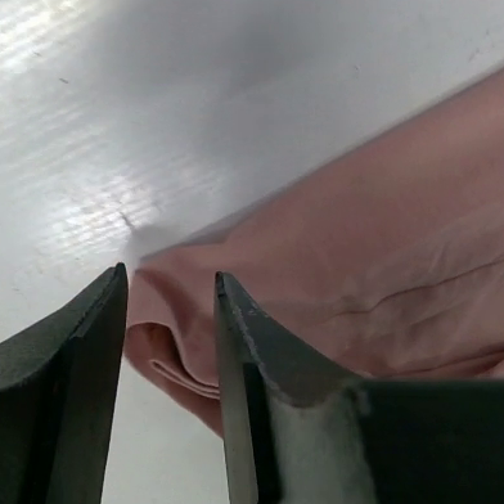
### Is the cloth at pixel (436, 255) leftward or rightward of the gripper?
right

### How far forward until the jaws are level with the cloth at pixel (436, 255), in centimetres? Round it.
6

